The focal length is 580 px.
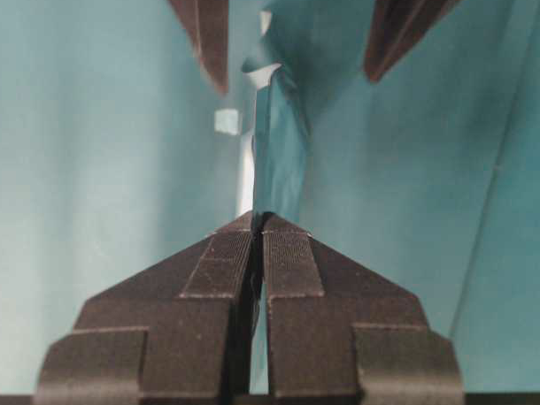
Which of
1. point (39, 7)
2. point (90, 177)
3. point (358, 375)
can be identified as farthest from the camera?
point (90, 177)

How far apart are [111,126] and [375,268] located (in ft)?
0.564

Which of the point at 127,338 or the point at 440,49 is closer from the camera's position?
the point at 127,338

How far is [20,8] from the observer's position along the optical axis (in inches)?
10.51

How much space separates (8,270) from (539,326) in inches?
13.03

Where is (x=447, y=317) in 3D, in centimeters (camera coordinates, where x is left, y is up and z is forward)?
(-11.3, -7.3, 36.5)

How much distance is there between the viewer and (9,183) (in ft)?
0.996

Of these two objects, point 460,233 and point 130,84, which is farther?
point 460,233

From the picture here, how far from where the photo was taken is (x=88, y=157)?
0.987 feet

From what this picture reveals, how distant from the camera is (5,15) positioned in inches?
10.53

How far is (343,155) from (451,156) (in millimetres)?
61

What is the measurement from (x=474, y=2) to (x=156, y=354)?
26.2 cm

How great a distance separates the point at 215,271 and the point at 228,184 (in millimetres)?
210

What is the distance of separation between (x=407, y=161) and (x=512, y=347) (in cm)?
16.0

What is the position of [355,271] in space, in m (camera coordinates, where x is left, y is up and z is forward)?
(-0.015, -0.012, 0.103)

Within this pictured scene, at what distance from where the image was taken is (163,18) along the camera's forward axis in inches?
10.76

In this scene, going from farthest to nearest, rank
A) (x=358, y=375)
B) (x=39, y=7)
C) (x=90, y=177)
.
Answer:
(x=90, y=177), (x=39, y=7), (x=358, y=375)

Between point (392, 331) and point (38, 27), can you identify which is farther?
point (38, 27)

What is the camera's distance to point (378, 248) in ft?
1.110

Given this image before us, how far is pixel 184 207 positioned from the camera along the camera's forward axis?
31.7cm

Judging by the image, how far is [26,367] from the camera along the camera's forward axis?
35.7cm

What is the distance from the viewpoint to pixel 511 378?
392mm

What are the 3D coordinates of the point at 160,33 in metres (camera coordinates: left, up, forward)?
(0.052, 0.081, 0.276)
